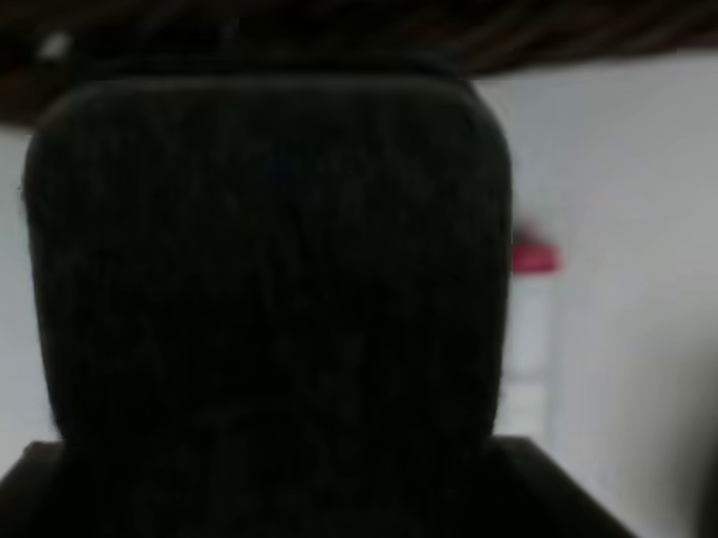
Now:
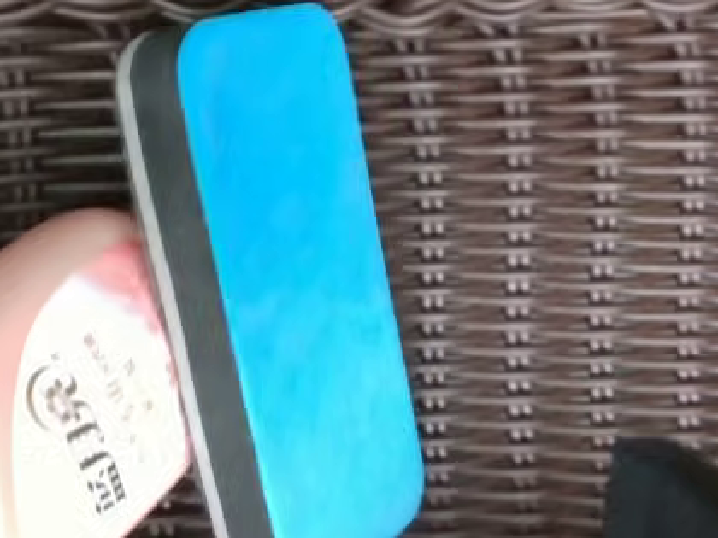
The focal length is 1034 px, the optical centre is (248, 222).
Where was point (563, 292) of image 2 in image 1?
out of view
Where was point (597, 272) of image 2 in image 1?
out of view
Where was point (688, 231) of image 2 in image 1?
out of view
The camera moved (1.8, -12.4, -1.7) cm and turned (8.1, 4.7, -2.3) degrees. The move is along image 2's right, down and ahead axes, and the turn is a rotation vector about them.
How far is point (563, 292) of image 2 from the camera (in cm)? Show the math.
In image 1: out of view, so can't triangulate
Estimated depth ≈ 24.6 cm
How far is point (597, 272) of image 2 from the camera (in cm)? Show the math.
In image 1: out of view, so can't triangulate
Estimated depth ≈ 24.7 cm
